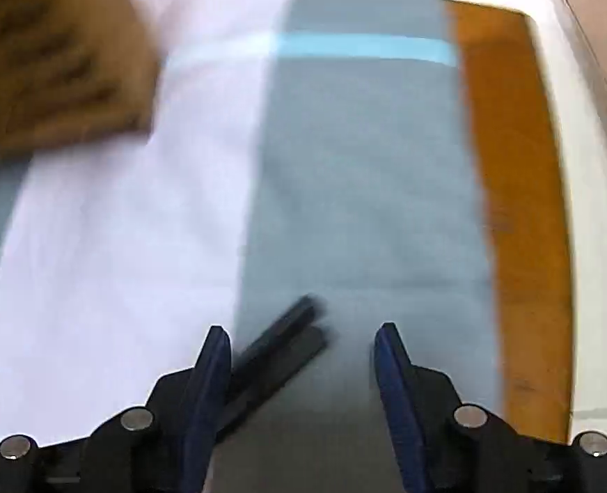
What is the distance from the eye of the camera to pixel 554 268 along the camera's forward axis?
142mm

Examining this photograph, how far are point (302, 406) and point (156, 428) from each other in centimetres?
6.3

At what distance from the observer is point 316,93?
0.547ft

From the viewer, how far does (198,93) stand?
0.182 m

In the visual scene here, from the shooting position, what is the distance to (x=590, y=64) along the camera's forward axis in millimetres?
685

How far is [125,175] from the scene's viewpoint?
0.173 meters

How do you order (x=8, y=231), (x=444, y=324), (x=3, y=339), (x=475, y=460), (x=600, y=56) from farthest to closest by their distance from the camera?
(x=600, y=56), (x=8, y=231), (x=3, y=339), (x=444, y=324), (x=475, y=460)

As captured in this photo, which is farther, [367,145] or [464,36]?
[464,36]

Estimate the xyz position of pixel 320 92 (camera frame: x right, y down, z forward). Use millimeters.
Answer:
(7, -62, 167)

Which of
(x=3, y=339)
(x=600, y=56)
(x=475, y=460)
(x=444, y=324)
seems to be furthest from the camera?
(x=600, y=56)

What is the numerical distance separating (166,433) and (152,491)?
0.045 ft

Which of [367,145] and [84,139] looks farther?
[84,139]

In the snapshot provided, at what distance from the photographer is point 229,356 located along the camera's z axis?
11.6 centimetres

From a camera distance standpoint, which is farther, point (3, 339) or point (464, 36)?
point (464, 36)

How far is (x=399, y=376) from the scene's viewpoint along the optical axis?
94mm

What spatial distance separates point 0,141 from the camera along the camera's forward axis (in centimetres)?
16.5

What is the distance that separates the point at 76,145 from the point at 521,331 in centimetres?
20.9

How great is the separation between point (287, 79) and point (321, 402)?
5.04 inches

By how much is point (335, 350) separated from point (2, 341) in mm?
144

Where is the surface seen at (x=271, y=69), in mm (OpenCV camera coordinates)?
(-14, -77, 175)

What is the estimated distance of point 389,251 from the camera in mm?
142

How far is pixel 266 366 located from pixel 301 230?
0.159 ft

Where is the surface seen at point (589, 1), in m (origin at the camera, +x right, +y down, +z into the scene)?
(0.600, -0.507, 0.639)
